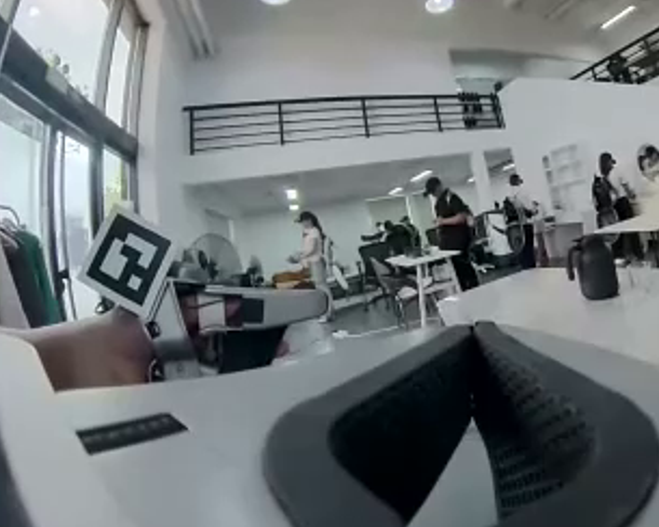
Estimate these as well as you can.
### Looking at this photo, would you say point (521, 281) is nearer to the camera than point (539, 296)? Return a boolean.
false

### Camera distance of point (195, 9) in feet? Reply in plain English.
Close to 13.5 ft.

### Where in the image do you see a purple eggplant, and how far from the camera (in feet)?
There isn't a purple eggplant in this view.

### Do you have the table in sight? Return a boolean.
true

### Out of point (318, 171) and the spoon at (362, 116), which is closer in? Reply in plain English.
This photo doesn't show any spoon.

